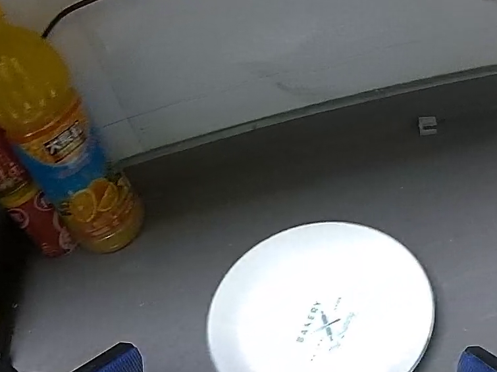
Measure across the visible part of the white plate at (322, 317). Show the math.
True size ~ 17.1 cm
Edges: (207, 329), (433, 303)
Size in pixels = sqrt((433 - 207)**2 + (329 - 303)**2) = 227 px
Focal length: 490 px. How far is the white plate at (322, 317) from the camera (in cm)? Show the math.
Distance = focal length * true size / size in pixels = 490 * 17.1 / 227 = 36.9 cm
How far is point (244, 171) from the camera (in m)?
0.52
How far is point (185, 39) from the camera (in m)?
0.42
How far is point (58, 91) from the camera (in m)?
0.36
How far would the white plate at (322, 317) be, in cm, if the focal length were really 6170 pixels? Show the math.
Distance = focal length * true size / size in pixels = 6170 * 17.1 / 227 = 464.8 cm
